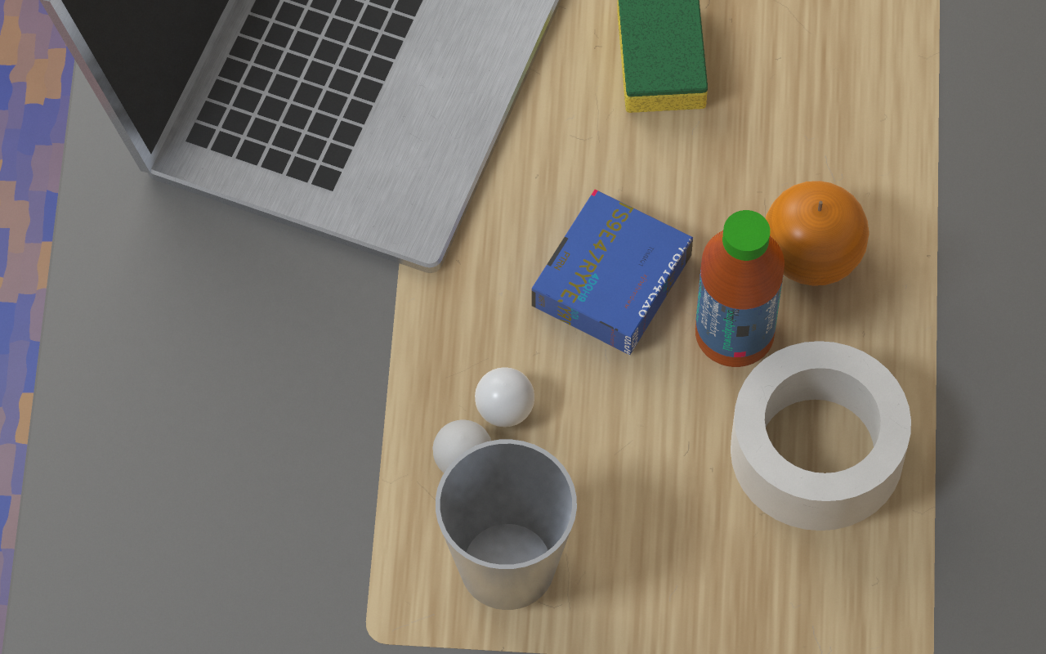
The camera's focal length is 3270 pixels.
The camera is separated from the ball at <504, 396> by 2.2 m.
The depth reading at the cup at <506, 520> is 2.2 m.
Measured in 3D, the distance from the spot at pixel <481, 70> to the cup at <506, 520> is 0.3 m.
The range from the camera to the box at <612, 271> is 2.2 m.
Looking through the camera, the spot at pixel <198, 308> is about 2.2 m away.
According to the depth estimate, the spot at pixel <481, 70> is 2.3 m from the camera.
